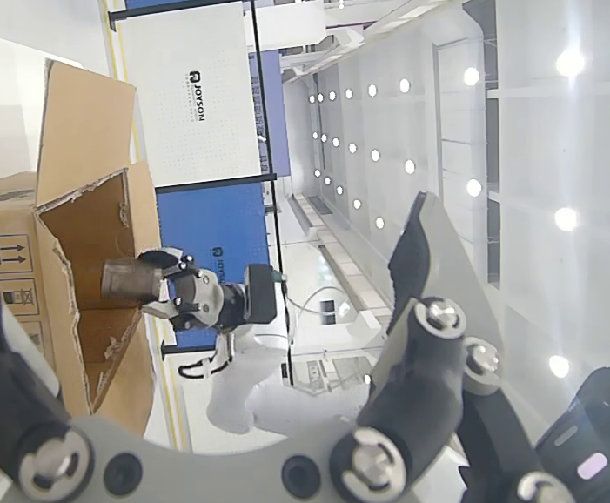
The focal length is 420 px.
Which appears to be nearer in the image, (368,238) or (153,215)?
(153,215)

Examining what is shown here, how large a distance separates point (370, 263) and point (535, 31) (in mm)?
3941

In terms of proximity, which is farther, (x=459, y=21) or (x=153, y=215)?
(x=459, y=21)

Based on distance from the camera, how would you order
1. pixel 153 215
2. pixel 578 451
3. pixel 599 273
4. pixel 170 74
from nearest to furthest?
pixel 578 451 < pixel 153 215 < pixel 170 74 < pixel 599 273

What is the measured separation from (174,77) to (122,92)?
2814 millimetres

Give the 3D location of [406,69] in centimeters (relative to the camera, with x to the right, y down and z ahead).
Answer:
(141.9, -248.9, 577.3)

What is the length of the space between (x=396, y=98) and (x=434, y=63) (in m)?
0.989

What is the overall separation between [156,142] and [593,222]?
11.932 feet

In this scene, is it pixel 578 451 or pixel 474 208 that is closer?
pixel 578 451

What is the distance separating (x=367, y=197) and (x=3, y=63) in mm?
7042

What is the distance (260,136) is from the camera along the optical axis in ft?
10.594

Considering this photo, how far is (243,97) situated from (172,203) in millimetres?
1034

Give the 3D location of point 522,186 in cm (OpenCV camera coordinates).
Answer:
(210.5, -64.8, 446.9)

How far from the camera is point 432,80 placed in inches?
209.78

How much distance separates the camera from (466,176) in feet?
17.033

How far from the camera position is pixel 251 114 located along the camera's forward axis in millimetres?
3090

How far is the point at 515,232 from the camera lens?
15.503 feet

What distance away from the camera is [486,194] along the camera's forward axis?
5039 mm

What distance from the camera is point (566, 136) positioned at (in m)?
3.874

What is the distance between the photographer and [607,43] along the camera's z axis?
3338 mm

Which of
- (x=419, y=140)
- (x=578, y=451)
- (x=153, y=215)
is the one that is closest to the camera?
(x=578, y=451)

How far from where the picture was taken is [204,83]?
2.964 metres

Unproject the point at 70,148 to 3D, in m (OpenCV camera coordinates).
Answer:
(-0.207, -0.089, 0.331)
